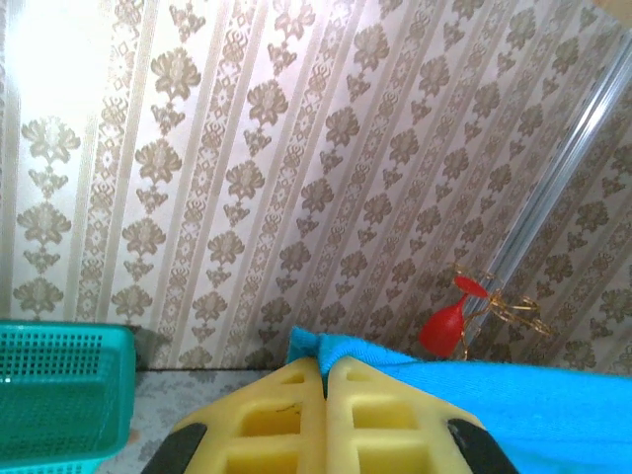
> I need to know which of pixel [244, 318] and the basket at [60, 395] is farther from the camera.
pixel [244, 318]
> Depth of pixel [525, 75] from the viewer in inches?
30.0
> Roughly how far is the basket at [60, 395] from pixel [208, 295] in the actual scene in inches?
11.5
> Pixel [456, 95] or pixel [334, 16], farther from camera?
pixel [456, 95]
> In this image, which is closer: pixel [412, 347] or pixel [17, 365]?
pixel [17, 365]
> How far from the camera would you say pixel [208, 295] is in inches?
29.4
